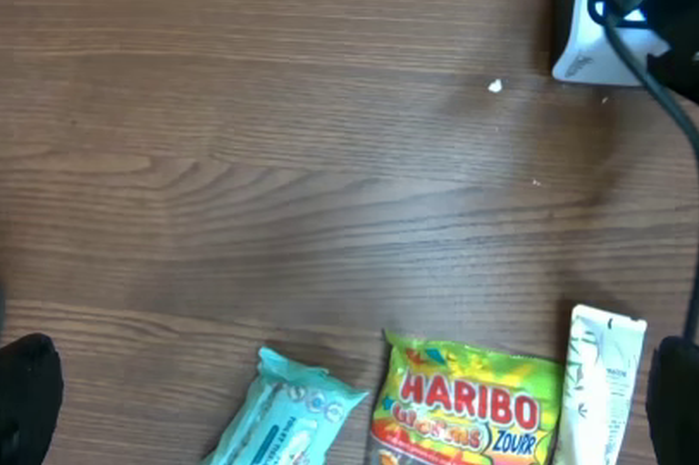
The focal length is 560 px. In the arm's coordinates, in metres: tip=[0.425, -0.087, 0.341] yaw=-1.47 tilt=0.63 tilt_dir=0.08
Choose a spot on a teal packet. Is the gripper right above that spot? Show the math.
Teal packet: pixel (300, 402)
Where the gripper would land: (339, 292)
Offset right in the picture ≈ -0.027 m
Offset up in the picture ≈ -0.075 m
Picture right, in the arm's axes = (cos(yaw), sin(yaw)) = (cos(-1.47), sin(-1.47)) = (0.101, -0.995)
Picture up, in the arm's axes = (-sin(yaw), cos(yaw)) = (0.995, 0.101)
Move = offset right * picture right + offset up * picture up = -0.027 * (0.101, -0.995) + (-0.075) * (0.995, 0.101) = (-0.077, 0.019) m
New position = tip + move = (0.425, -0.087) + (-0.077, 0.019) = (0.348, -0.068) m
Length of the move = sqrt((-0.077)^2 + 0.019^2) = 0.079 m
Lined up (within 0.02 m)? 0.079 >= 0.02, so no
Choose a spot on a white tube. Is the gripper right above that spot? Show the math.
White tube: pixel (606, 333)
Where the gripper would land: (339, 292)
Offset right in the picture ≈ 0.194 m
Offset up in the picture ≈ -0.027 m
Picture right, in the arm's axes = (cos(yaw), sin(yaw)) = (cos(-1.47), sin(-1.47)) = (0.101, -0.995)
Picture up, in the arm's axes = (-sin(yaw), cos(yaw)) = (0.995, 0.101)
Move = offset right * picture right + offset up * picture up = 0.194 * (0.101, -0.995) + (-0.027) * (0.995, 0.101) = (-0.007, -0.196) m
New position = tip + move = (0.425, -0.087) + (-0.007, -0.196) = (0.418, -0.283) m
Length of the move = sqrt((-0.007)^2 + (-0.196)^2) = 0.196 m
Lined up (within 0.02 m)? 0.196 >= 0.02, so no
